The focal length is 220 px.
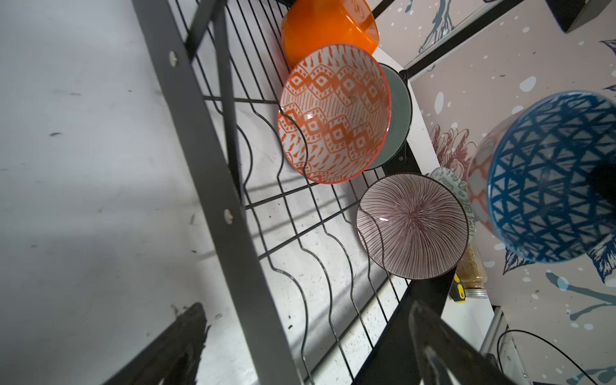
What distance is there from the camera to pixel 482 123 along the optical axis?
2.036 feet

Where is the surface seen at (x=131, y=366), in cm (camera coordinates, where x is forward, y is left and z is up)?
(6.2, 5.0, -4.8)

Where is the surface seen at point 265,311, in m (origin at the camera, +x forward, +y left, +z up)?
(0.111, 0.021, -0.059)

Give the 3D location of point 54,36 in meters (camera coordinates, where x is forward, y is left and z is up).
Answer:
(0.143, 0.167, 0.093)

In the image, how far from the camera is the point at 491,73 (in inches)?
23.85

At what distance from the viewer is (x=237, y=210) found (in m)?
0.11

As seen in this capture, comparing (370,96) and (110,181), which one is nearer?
(110,181)

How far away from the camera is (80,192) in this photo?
128 millimetres

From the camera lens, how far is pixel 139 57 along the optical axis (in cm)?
17.4

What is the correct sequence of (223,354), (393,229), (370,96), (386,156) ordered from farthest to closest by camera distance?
(393,229) → (386,156) → (370,96) → (223,354)

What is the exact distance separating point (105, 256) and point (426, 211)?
0.924 feet

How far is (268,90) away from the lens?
25.2cm

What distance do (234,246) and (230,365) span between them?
0.09 metres

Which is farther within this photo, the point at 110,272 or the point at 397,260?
the point at 397,260

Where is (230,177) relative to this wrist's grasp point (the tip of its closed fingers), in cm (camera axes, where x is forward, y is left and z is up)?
(1.8, 3.9, 5.6)

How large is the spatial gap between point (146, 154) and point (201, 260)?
82 mm

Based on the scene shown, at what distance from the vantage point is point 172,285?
14.3 cm

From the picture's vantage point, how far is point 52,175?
4.82 inches

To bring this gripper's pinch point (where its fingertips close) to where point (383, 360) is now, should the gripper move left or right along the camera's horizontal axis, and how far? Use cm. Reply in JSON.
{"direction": "right", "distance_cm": 7.0}

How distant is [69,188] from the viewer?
12.5cm

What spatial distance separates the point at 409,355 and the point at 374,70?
0.23 m

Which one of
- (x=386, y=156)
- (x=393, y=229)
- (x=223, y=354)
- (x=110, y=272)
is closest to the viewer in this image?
(x=110, y=272)

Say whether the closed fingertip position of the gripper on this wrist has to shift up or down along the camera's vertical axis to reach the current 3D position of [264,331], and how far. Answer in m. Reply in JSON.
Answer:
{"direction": "down", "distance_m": 0.022}

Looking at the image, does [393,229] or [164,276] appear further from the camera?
[393,229]

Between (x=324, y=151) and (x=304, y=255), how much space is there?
0.11 metres

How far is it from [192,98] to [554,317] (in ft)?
2.76

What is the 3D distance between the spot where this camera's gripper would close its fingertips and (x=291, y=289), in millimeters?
107
